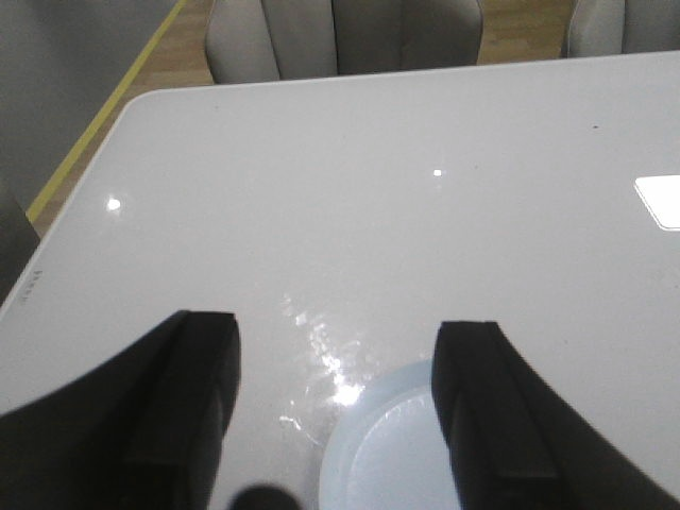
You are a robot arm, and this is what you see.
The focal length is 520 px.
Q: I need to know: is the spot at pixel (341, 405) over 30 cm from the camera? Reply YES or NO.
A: YES.
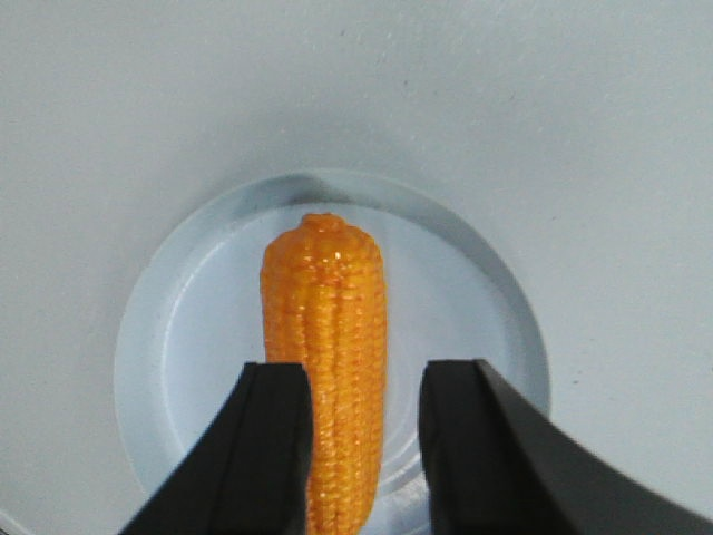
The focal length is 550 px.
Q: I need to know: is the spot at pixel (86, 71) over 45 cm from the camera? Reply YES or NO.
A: NO.
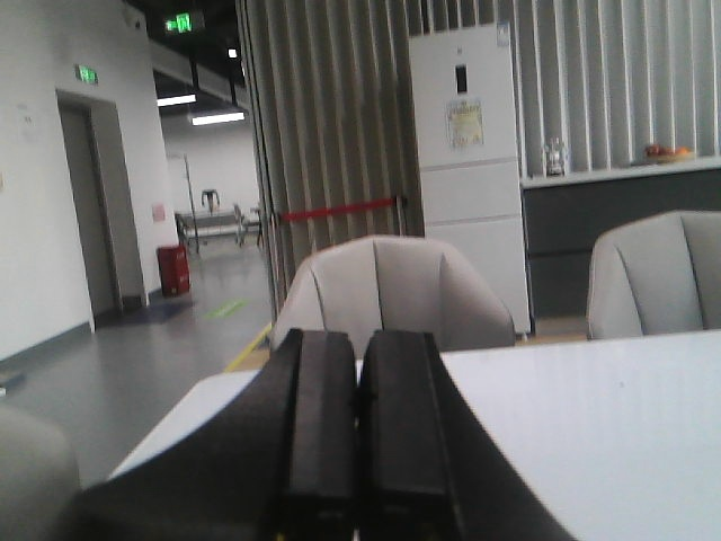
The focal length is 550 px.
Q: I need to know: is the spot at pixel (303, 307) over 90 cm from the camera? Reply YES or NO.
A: YES.
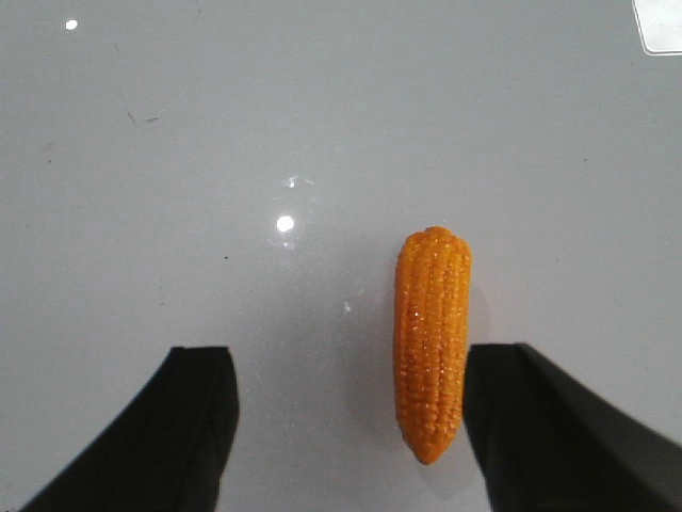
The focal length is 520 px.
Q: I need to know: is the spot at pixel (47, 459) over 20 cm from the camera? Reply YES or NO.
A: YES.
